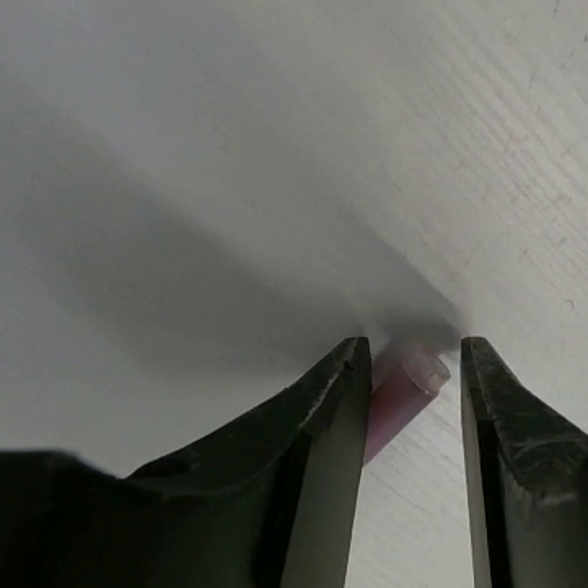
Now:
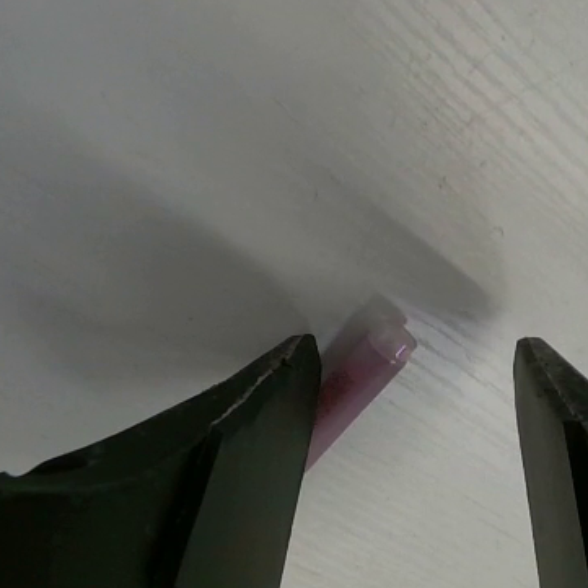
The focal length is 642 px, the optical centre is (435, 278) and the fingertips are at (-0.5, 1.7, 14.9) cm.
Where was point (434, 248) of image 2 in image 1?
[505, 312]
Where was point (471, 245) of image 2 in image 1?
[542, 313]
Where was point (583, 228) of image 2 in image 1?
out of view
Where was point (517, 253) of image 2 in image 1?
[583, 324]
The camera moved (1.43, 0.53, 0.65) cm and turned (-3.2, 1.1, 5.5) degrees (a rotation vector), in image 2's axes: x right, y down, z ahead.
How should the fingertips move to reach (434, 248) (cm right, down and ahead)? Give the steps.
Match in image 1: (505, 312)
Lens distortion: small
Corrected for the turn = (505, 312) rotated by (3.2, -1.1, -5.5) degrees = (494, 270)
Shift in x = 494 − 434 = 60 px
Pixels from centre = 494 − 435 = 59 px
Depth = (focal length × move right − pixels from centre × move ahead) / shift = (642 × 1.43 − 59 × 0.65) / 60 = (918.06 − 38.35) / 60 = 879.71 / 60 = 14.7 cm
Right of the camera = (x − centre x) × depth / focal length = (434 − 435) × 14.7 / 642 = 0.0 cm
Down from the camera = (y − centre y) × depth / focal length = (248 − 278) × 14.7 / 642 = -0.7 cm
Offset = (right, down, depth) − fingertips = (0.0, -0.7, 14.7) − (-0.5, 1.7, 14.9) = (0.5, -2.4, -0.2) cm
Would closing now pinch that exact spot? no
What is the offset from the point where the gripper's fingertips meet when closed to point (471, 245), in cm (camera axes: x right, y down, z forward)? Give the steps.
Match in image 1: (542, 313)
Lens distortion: small
Corrected for the turn = (542, 313) rotated by (3.2, -1.1, -5.5) degrees = (530, 267)
Shift in x = 530 − 471 = 59 px
Pixels from centre = 530 − 435 = 95 px
Depth = (focal length × move right − pixels from centre × move ahead) / shift = (642 × 1.43 − 95 × 0.65) / 59 = (918.06 − 61.75) / 59 = 856.31 / 59 = 14.5 cm
Right of the camera = (x − centre x) × depth / focal length = (471 − 435) × 14.5 / 642 = 0.8 cm
Down from the camera = (y − centre y) × depth / focal length = (245 − 278) × 14.5 / 642 = -0.7 cm
Offset = (right, down, depth) − fingertips = (0.8, -0.7, 14.5) − (-0.5, 1.7, 14.9) = (1.3, -2.4, -0.4) cm
Would closing now pinch that exact spot? no
